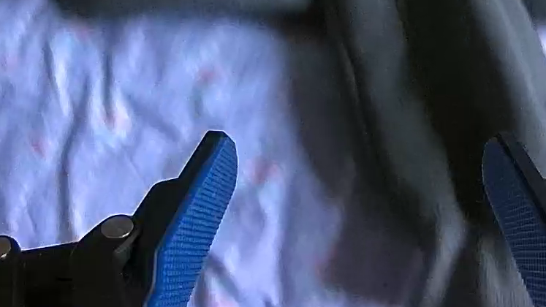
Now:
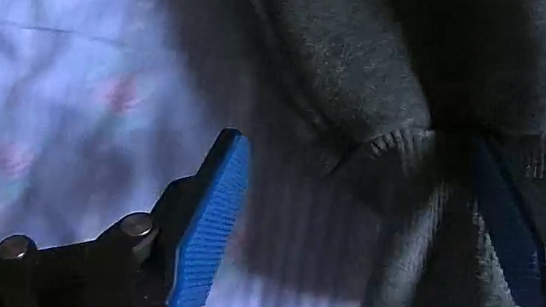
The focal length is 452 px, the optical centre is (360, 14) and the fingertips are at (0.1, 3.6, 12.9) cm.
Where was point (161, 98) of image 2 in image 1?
[290, 177]
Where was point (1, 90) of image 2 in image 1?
[159, 160]
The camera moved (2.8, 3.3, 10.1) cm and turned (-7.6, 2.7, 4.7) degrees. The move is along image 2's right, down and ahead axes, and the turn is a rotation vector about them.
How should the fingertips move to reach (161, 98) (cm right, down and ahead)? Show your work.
In image 1: (290, 177)
Lens distortion: too large to triangulate
Depth by eye ~ 15.0 cm
Right of the camera ~ -7.2 cm
Down from the camera ~ 3.0 cm
From the fingertips = (right, down, depth) - fingertips = (-7.2, 3.0, 15.0) - (0.1, 3.6, 12.9) = (-7.3, -0.6, 2.1) cm
Between the fingers? no
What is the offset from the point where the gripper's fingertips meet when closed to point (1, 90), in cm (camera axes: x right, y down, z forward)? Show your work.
In image 1: (159, 160)
Lens distortion: too large to triangulate
Depth by eye ~ 14.3 cm
Right of the camera ~ -15.0 cm
Down from the camera ~ 3.2 cm
From the fingertips = (right, down, depth) - fingertips = (-15.0, 3.2, 14.3) - (0.1, 3.6, 12.9) = (-15.1, -0.4, 1.4) cm
Between the fingers? no
